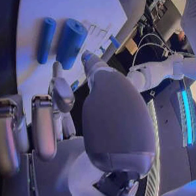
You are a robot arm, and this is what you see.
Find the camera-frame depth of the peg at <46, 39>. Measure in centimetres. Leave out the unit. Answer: 7.3
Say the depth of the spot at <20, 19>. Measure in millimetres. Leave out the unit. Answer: 46
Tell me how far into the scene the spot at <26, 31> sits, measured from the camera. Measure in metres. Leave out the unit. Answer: 0.059
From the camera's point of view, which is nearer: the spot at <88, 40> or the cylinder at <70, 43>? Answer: cylinder at <70, 43>
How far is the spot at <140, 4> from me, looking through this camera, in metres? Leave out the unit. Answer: 0.314
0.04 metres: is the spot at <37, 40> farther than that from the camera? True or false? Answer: True.
